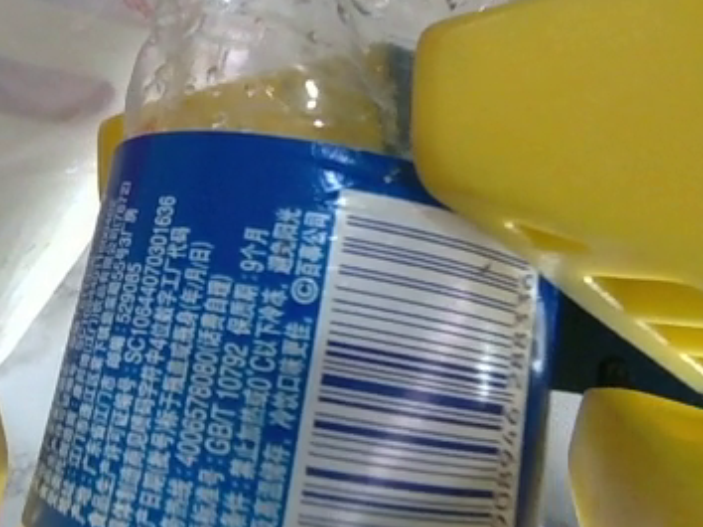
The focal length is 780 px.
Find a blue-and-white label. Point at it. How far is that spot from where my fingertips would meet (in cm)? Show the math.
Where the fingertips would meet: at (287, 426), depth ~ 9.5 cm
Blue-and-white label: at (292, 440), depth ~ 7.0 cm
Ahead = object depth - fingertip depth = 7.0 - 9.5 = -2.5 cm
Right of the fingertips ~ 0.0 cm
Down from the fingertips ~ -0.6 cm
Straight-line distance = sqrt(ahead**2 + right**2 + down**2) = sqrt((-2.5)**2 + 0.0**2 + (-0.6)**2) = 2.6 cm
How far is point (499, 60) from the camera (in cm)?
6.6
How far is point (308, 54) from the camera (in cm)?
8.0
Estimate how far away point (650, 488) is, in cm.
7.7
